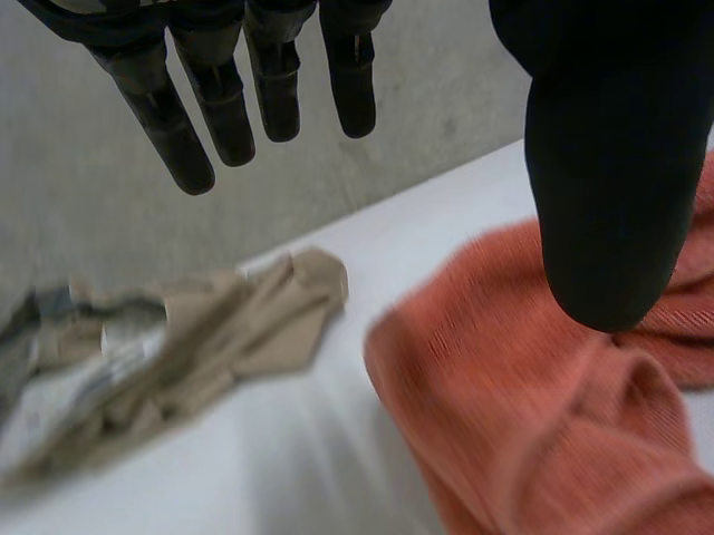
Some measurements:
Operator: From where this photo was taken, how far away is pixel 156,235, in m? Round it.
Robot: 0.67 m
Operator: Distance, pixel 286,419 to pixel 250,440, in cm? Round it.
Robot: 3 cm
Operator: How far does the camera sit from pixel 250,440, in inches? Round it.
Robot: 12 in
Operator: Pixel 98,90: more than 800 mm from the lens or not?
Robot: no
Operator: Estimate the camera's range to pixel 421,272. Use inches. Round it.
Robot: 18 in
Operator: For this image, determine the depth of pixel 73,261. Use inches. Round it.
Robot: 25 in
